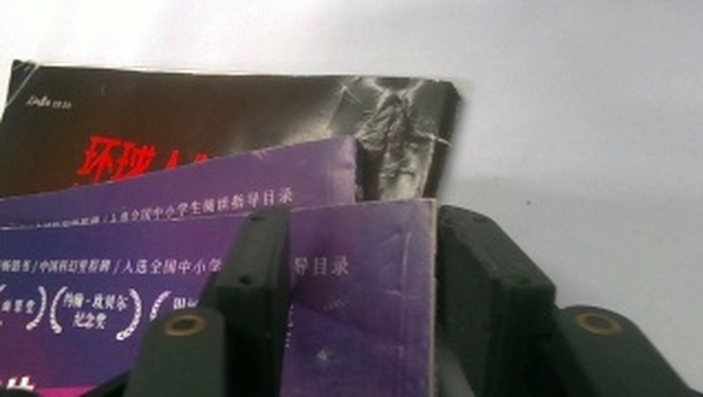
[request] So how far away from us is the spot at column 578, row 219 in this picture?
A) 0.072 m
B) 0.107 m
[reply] B) 0.107 m
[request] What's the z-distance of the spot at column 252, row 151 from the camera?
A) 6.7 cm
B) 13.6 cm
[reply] B) 13.6 cm
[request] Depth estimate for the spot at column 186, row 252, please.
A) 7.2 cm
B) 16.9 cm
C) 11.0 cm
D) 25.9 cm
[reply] C) 11.0 cm
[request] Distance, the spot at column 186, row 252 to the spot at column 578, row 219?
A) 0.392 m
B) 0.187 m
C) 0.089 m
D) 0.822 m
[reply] C) 0.089 m
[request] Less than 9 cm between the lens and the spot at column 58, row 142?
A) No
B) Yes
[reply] A) No
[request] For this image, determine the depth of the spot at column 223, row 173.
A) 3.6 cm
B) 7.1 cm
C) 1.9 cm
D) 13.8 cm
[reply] D) 13.8 cm
